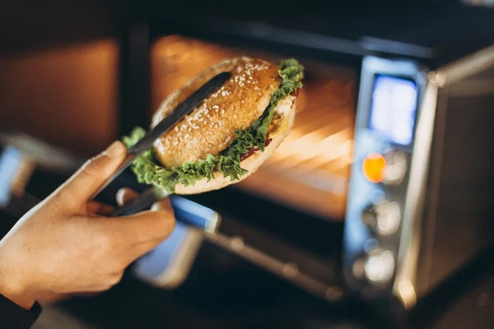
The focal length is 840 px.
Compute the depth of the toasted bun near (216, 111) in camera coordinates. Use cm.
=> 58.5cm.
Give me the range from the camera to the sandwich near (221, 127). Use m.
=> 0.582m.
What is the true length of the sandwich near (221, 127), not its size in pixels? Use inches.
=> 5.4in.
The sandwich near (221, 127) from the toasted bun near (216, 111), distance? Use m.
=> 0.013m.
